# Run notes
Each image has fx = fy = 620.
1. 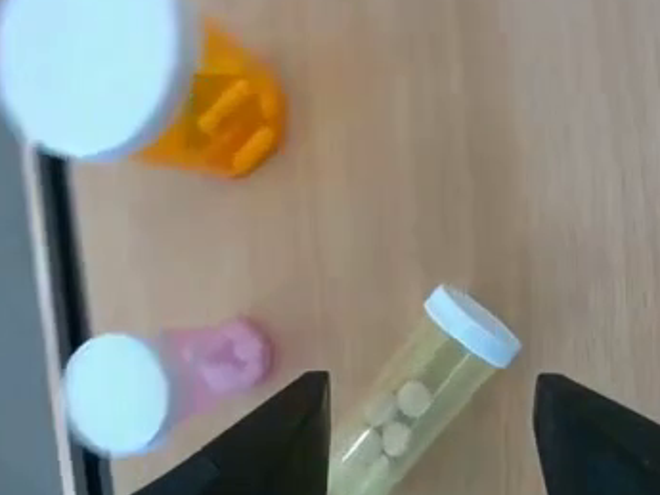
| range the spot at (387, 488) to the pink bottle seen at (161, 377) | 8.4cm. |
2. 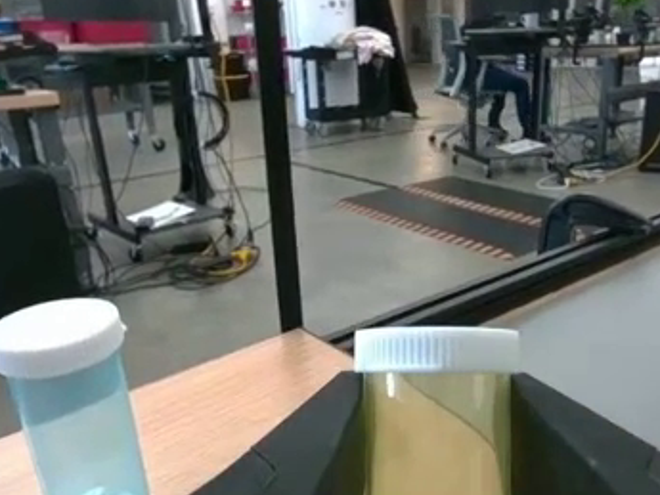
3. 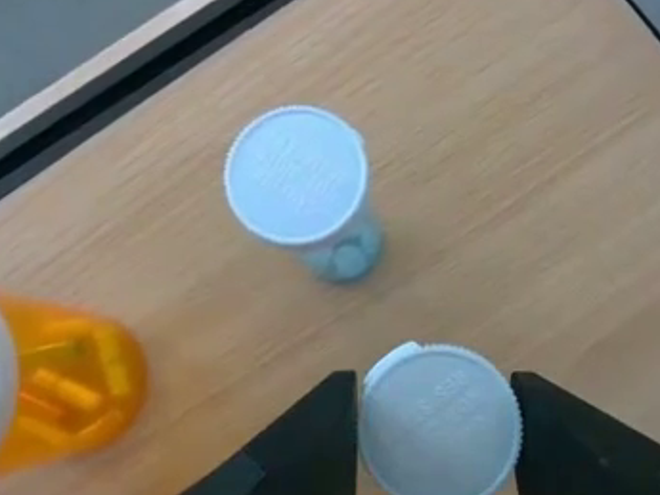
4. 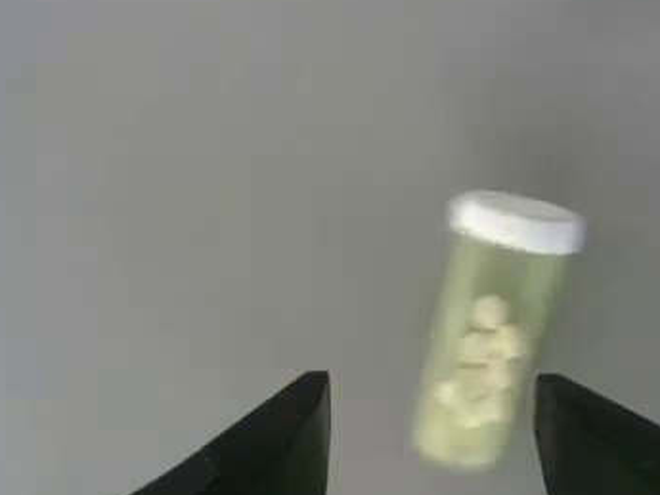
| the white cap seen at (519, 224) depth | 13.6cm. |
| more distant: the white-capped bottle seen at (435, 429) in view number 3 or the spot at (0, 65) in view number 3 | The spot at (0, 65) in view number 3. |
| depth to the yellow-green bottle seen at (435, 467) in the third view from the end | 9.1cm. |
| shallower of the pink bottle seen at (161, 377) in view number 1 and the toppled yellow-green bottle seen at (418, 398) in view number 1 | The pink bottle. |
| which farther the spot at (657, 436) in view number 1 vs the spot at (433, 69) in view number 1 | The spot at (433, 69) in view number 1. |
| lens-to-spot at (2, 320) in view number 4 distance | 22.6cm. |
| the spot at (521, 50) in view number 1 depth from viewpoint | 17.0cm. |
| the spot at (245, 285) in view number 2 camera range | 260.5cm. |
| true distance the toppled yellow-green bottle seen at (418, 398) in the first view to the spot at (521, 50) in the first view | 10.2cm. |
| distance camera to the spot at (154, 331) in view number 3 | 17.6cm. |
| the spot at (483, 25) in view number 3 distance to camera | 17.7cm. |
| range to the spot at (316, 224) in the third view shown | 11.1cm. |
